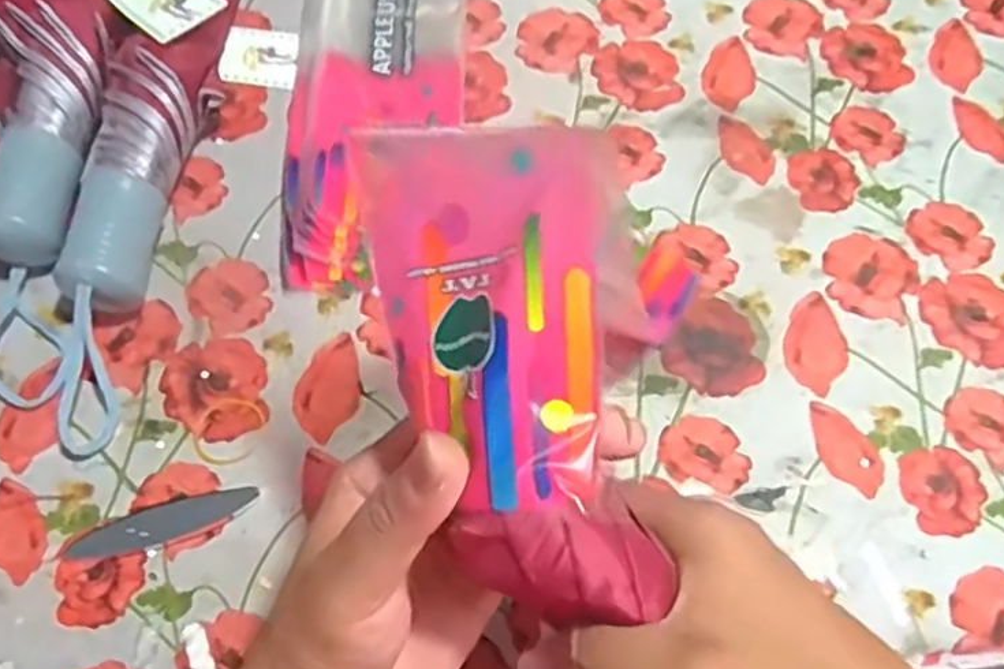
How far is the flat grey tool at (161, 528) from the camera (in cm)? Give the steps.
Edges: (62, 556), (259, 493)
Physical span across the line of sight ≈ 8.8 cm
Span in the image = √((259 − 62)² + (556 − 493)²) = 207 px
Focal length ≈ 800 px
Distance = focal length × physical span / span in the image = 800 × 8.8 / 207 = 34.0 cm
